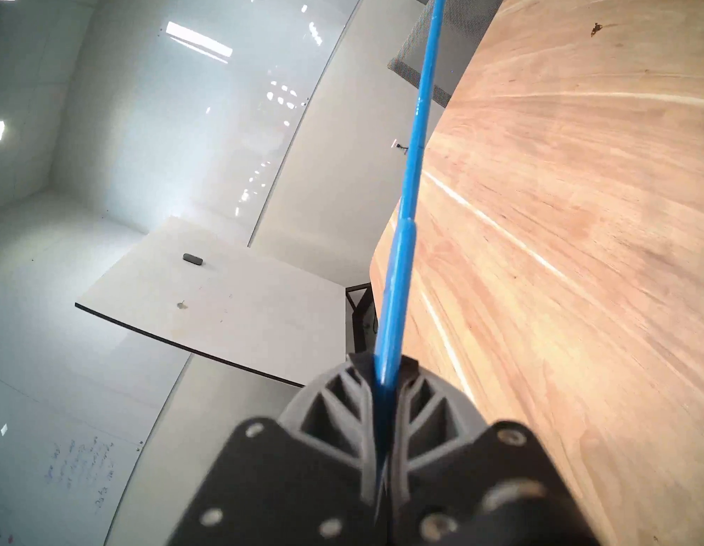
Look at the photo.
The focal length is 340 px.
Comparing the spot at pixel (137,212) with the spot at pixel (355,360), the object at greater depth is the spot at pixel (137,212).
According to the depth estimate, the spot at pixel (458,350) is 0.42 m from the camera.
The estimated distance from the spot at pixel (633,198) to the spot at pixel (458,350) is 0.26 m.
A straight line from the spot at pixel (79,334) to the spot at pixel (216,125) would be 1.65 m long.
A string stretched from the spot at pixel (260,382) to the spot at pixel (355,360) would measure 2.13 m.
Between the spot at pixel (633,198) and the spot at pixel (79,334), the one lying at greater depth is the spot at pixel (79,334).
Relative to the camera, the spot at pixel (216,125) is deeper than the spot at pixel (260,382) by 0.38 m.
